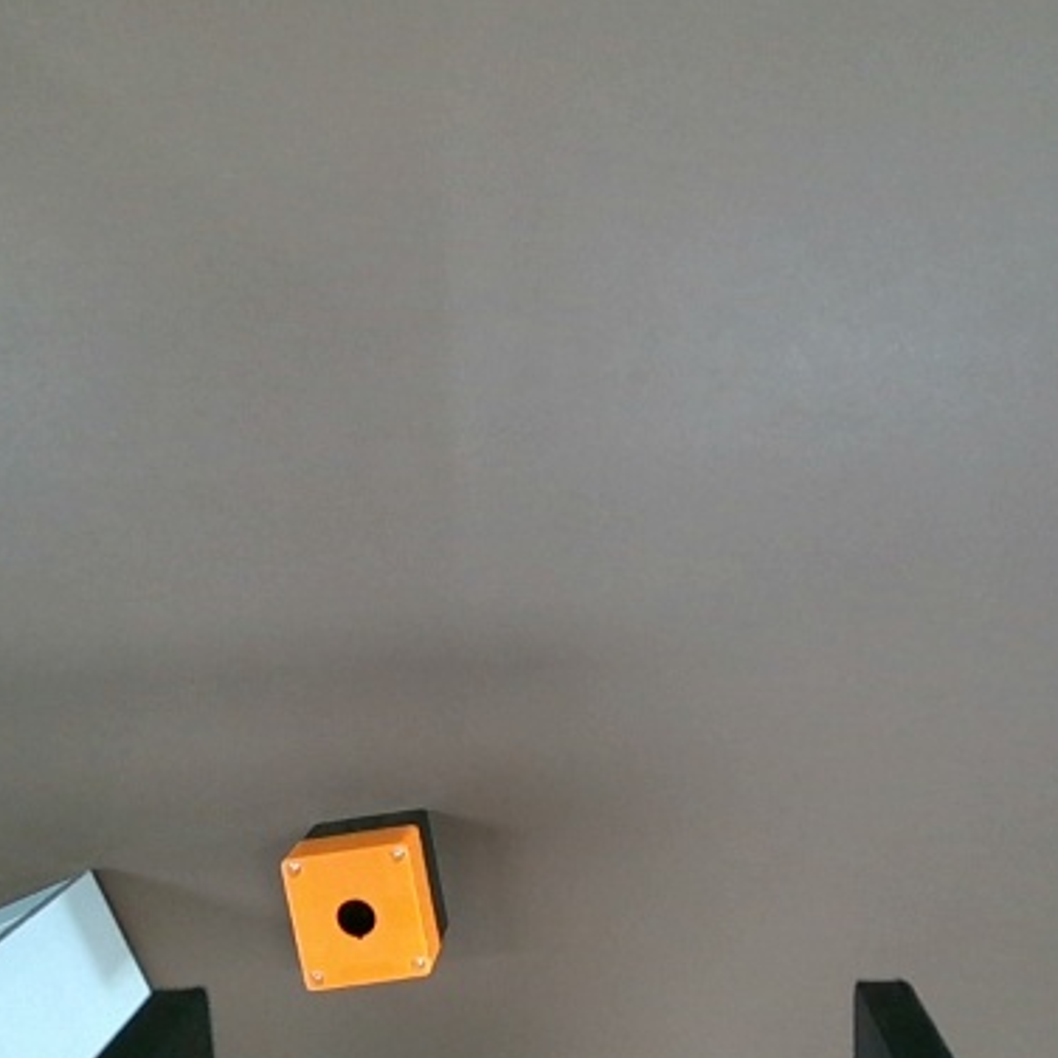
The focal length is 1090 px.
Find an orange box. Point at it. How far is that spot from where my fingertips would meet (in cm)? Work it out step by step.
Where the fingertips would meet: pixel (534, 1003), depth ≈ 16.4 cm
Orange box: pixel (364, 896), depth ≈ 60.2 cm
Forward = object depth - fingertip depth = 60.2 - 16.4 = 43.8 cm
Right of the fingertips ≈ -12.3 cm
Down from the fingertips ≈ 10.0 cm
Straight-line distance = sqrt(forward^2 + right^2 + down^2) = sqrt(43.8^2 + (-12.3)^2 + 10.0^2) = 46.6 cm
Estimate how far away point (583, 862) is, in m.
0.66
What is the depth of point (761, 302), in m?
0.62
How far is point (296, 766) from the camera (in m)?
0.66
